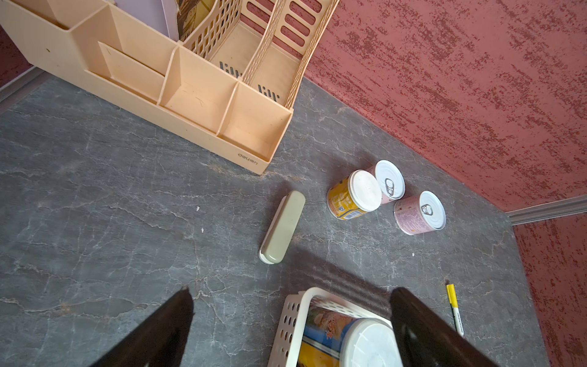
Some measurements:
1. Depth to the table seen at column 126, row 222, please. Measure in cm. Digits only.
24.9
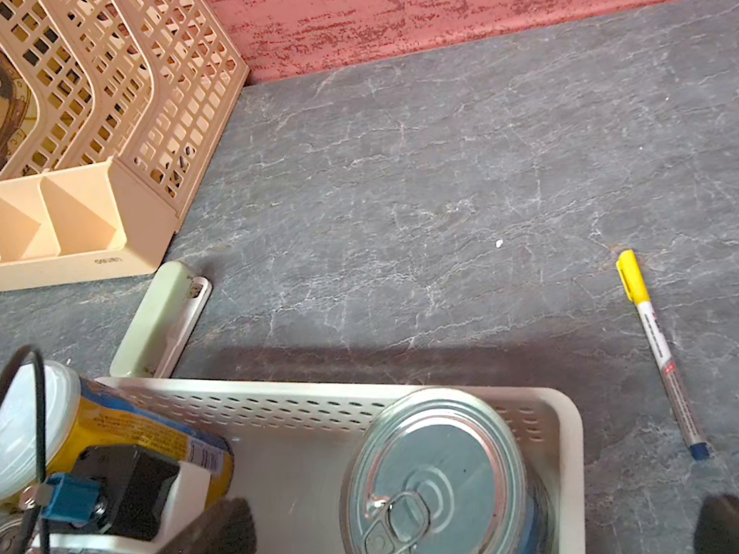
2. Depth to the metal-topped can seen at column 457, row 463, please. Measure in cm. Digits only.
21.6
